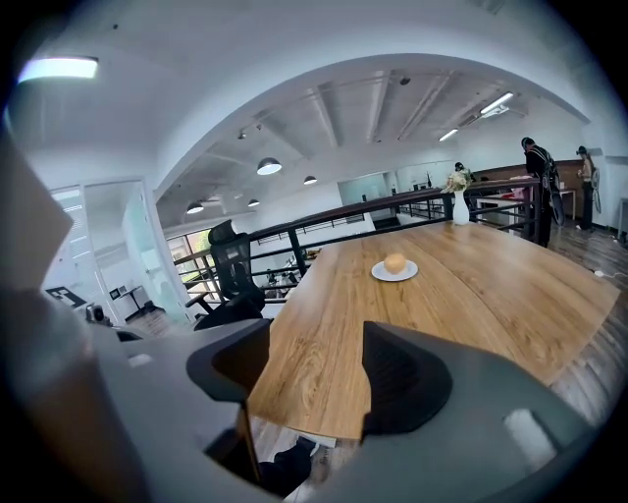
Q: How far away from the viewer does the point at (379, 207) sit? (in cm)
A: Approximately 101.0 cm.
Q: Give the depth of the food near (394, 262) relative to the camera. (in cm)
A: Approximately 43.2 cm.
Q: Need depth of the point at (436, 136) from the camera. (in cm)
A: Approximately 384.1 cm.
Q: How much greater is the camera distance to the point at (315, 228) than to the point at (209, 139)? (in cm)
A: Approximately 528.3 cm.
Q: Between the point at (436, 136) and the food near (394, 262), what's the distance? (in cm)
A: Approximately 701.5 cm.
